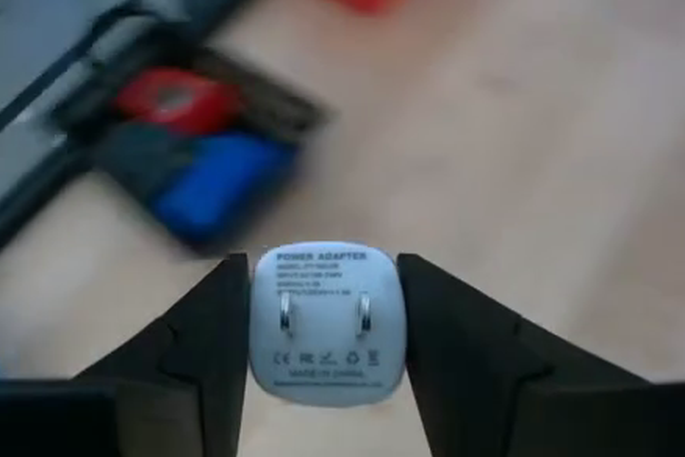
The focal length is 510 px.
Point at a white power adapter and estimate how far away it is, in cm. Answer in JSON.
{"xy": [326, 323], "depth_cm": 8.9}
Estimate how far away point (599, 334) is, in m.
0.246
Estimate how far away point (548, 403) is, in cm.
5.4
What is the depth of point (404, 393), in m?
0.251
